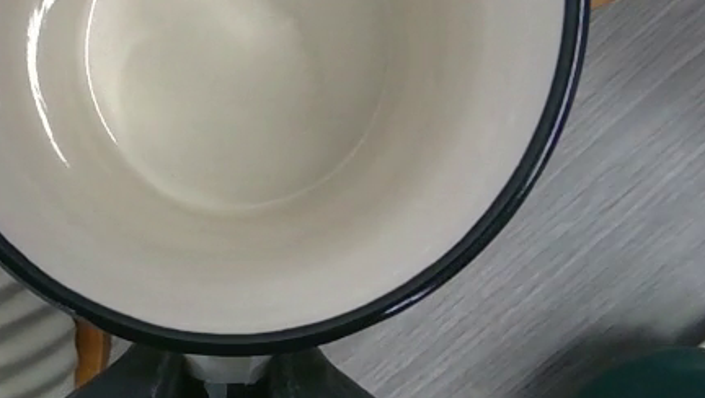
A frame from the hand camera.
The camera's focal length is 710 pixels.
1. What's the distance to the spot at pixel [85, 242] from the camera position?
9.2 centimeters
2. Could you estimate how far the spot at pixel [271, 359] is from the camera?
10.5 centimeters
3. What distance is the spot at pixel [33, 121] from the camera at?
9.6 centimeters
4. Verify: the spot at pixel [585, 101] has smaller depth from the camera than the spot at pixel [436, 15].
no
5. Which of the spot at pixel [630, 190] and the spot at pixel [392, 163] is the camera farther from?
the spot at pixel [630, 190]
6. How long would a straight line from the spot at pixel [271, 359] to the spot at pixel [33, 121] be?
5.0 centimeters
